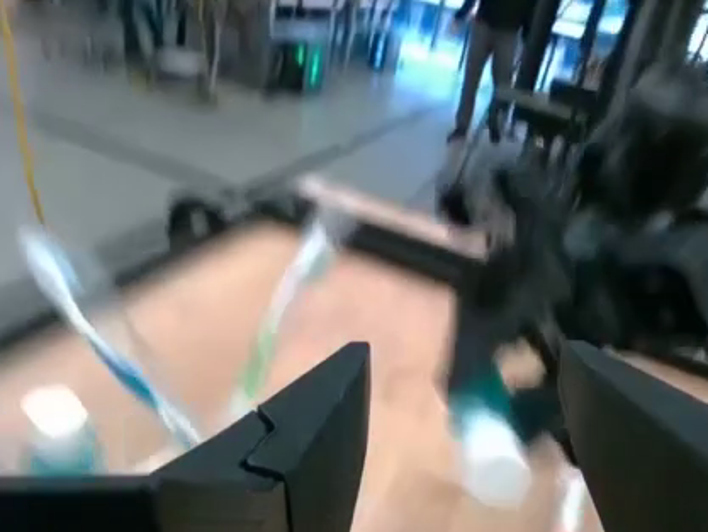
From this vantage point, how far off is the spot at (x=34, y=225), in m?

Its depth is about 2.274 metres.

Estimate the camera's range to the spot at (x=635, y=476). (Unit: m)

I'd say 0.073 metres.

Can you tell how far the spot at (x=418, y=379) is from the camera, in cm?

The spot at (x=418, y=379) sits about 49.2 centimetres away.

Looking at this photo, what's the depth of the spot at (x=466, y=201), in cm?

Maybe 28.6 centimetres.

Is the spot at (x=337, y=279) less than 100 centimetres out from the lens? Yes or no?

yes

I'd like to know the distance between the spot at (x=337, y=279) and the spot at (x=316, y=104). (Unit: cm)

~431.9 centimetres

